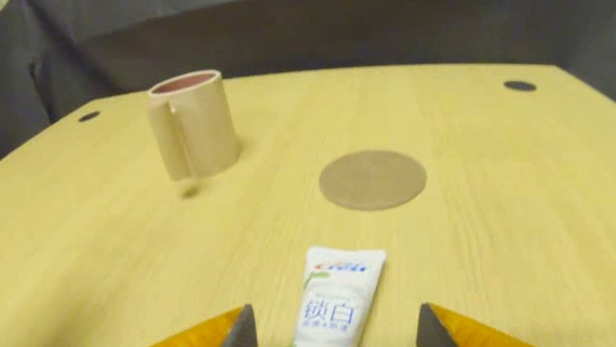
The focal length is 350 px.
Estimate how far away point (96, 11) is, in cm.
68.0
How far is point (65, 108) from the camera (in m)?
0.88
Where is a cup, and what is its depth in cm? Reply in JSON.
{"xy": [189, 111], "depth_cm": 30.5}
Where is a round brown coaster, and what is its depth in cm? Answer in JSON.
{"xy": [372, 178], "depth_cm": 30.9}
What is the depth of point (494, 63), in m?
0.62
